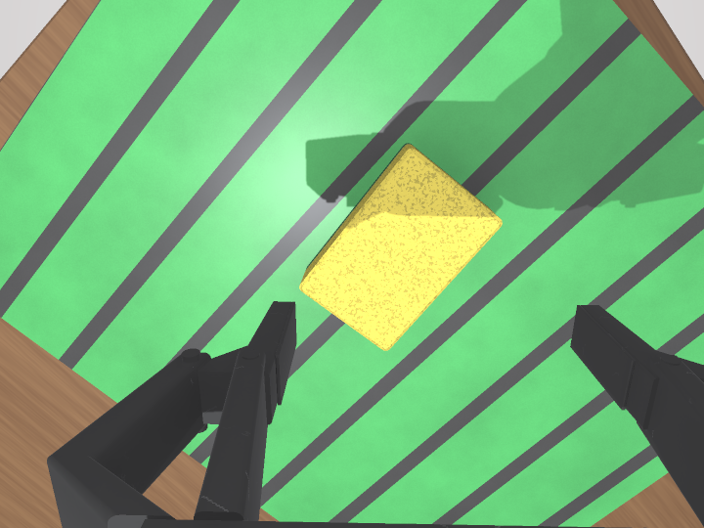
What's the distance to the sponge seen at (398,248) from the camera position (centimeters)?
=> 26.1
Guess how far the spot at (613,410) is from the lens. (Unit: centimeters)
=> 32.3
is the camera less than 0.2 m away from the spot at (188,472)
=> no
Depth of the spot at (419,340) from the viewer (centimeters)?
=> 31.3
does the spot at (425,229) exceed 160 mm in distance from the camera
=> yes
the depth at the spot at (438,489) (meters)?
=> 0.349
